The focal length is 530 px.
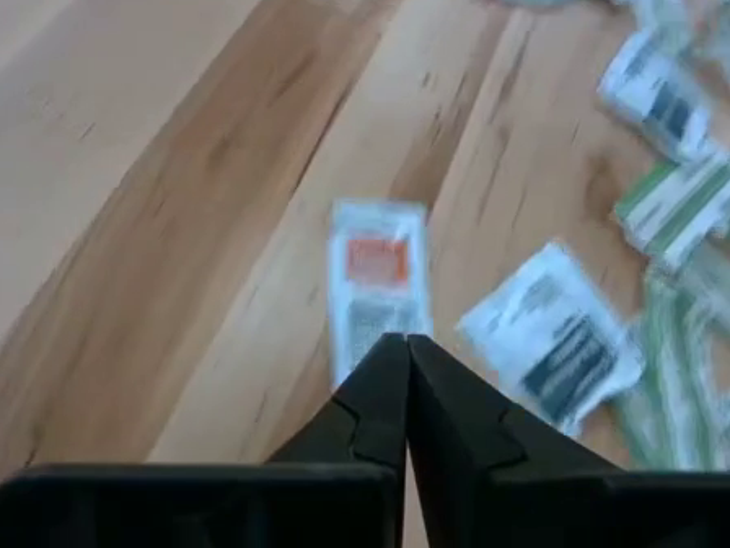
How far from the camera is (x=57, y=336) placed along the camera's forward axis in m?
0.130

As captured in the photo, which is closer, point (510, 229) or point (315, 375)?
point (315, 375)

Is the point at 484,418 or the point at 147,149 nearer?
the point at 484,418

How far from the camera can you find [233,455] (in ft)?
0.444

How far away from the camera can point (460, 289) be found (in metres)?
0.177

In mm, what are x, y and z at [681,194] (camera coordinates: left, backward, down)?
(-139, -232, -35)

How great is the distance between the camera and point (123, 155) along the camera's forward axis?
0.495 ft

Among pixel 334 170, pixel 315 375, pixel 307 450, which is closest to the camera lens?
pixel 307 450

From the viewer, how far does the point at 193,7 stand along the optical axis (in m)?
0.176

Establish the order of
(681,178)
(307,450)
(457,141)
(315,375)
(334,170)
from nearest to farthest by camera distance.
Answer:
1. (307,450)
2. (315,375)
3. (334,170)
4. (457,141)
5. (681,178)

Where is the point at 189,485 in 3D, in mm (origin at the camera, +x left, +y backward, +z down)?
(11, -34, 14)

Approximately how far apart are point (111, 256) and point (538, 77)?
185mm

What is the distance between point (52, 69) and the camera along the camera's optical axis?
0.497 ft

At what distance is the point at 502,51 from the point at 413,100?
5.7 centimetres

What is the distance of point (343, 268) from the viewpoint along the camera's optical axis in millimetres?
164

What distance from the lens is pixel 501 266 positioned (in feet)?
0.612

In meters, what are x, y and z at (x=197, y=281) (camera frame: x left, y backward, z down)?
(0.047, -0.147, 0.002)

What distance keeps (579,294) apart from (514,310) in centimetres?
2.6

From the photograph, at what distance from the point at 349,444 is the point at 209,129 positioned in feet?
0.421

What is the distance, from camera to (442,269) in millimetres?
177

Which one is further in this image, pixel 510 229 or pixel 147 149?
pixel 510 229

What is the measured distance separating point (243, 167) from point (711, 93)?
0.247 metres

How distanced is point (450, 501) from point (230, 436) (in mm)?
79
